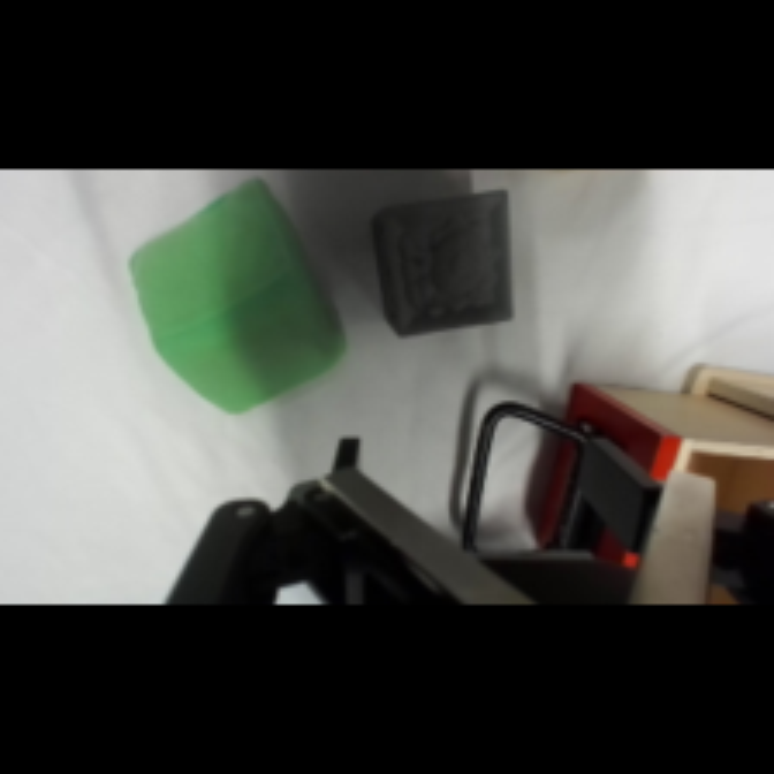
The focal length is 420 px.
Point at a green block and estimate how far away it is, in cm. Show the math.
Location: (229, 298)
Edges: (190, 220), (277, 393)
Span in pixels = √((277 − 190)² + (393 − 220)²) = 194 px
True span ≈ 9.7 cm
Depth = focal length × true span / span in pixels = 420 × 9.7 / 194 = 21.0 cm
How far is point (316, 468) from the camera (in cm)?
26.6
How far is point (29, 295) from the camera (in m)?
0.219
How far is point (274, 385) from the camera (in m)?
0.227
